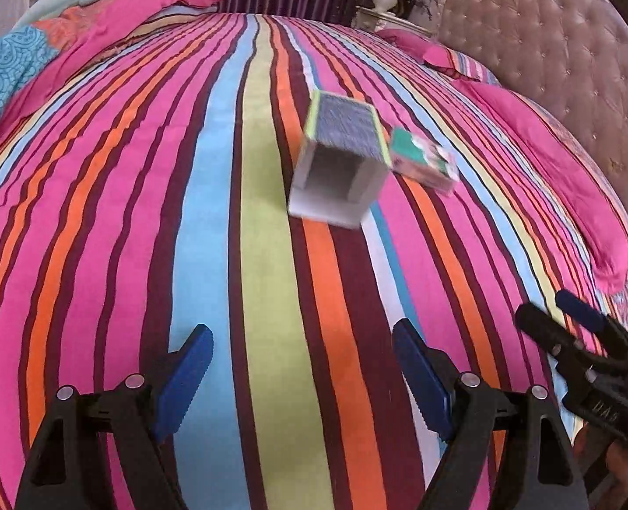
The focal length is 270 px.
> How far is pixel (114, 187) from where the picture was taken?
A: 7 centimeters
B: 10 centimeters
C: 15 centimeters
C
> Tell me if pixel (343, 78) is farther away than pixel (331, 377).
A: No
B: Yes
B
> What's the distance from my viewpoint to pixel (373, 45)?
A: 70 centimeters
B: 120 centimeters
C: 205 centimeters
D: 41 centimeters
A
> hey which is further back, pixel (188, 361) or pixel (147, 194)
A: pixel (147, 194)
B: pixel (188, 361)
A
